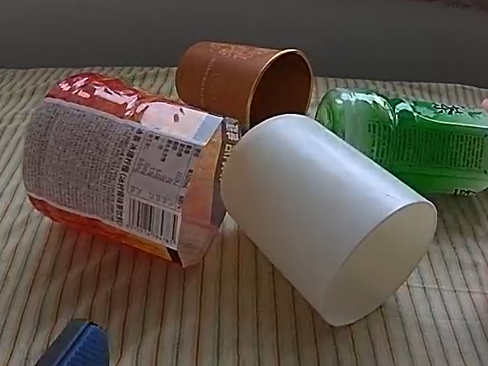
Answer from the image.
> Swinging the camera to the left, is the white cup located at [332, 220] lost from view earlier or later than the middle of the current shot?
earlier
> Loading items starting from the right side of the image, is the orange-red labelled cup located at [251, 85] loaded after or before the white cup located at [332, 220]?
after
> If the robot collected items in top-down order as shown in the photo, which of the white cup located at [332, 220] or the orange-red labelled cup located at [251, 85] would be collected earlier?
the orange-red labelled cup
